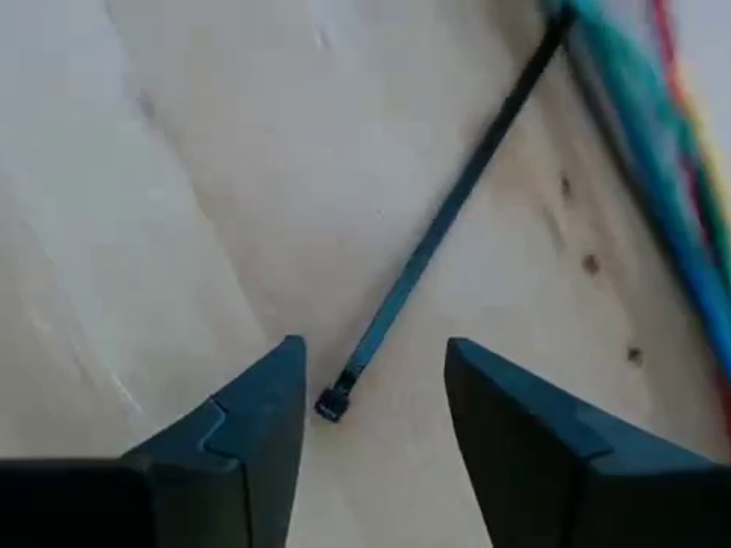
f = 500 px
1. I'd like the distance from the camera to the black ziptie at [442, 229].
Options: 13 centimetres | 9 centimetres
13 centimetres
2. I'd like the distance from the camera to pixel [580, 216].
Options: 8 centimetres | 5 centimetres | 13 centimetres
13 centimetres
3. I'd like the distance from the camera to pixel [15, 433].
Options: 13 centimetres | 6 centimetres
13 centimetres
